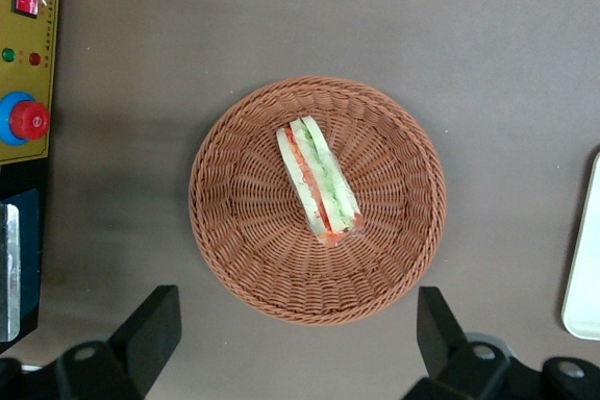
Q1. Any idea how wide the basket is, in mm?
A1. approx. 292mm

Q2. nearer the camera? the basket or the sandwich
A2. the sandwich

